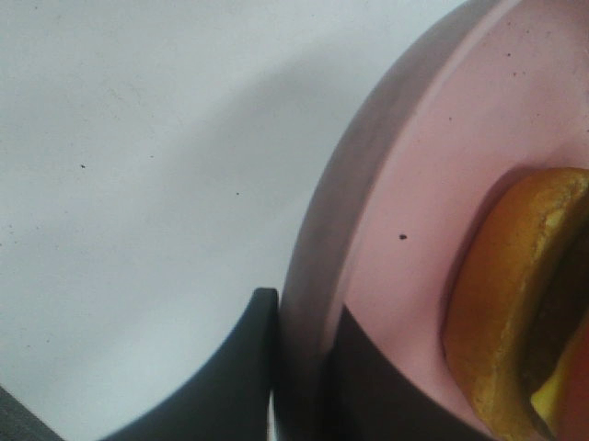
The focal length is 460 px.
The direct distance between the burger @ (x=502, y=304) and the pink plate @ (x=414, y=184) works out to 4.8 cm.
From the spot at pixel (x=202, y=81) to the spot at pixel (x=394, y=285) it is 16.2 cm.
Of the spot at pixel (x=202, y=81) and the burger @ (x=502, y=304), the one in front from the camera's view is the burger @ (x=502, y=304).
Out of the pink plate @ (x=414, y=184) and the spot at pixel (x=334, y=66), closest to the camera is the pink plate @ (x=414, y=184).
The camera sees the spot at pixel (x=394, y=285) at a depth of 12.9 cm.
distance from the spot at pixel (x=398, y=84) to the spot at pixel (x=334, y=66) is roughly 21.3 cm
